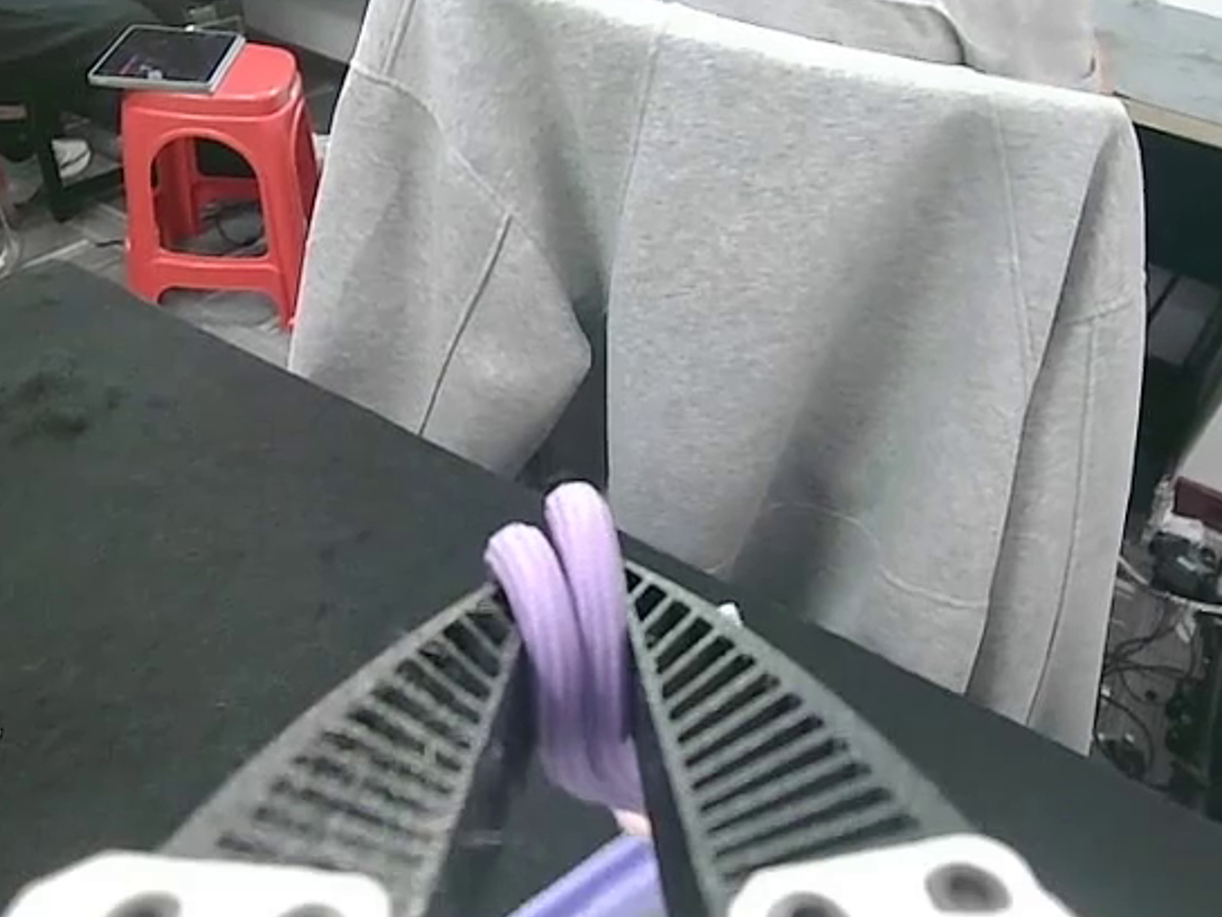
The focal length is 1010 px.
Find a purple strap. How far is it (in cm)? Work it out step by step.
Position in the image: (564, 596)
Edges: (550, 543), (622, 807)
Size in the image = sqrt((622 - 550)^2 + (807 - 543)^2) = 274 px
Real size: about 3.3 cm
Depth = focal length * real size / size in the image = 1010 * 3.3 / 274 = 12.2 cm
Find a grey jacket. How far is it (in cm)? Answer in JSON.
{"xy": [854, 264], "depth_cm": 61.4}
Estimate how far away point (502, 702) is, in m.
0.107
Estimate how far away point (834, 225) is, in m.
0.598
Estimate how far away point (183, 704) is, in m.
0.465
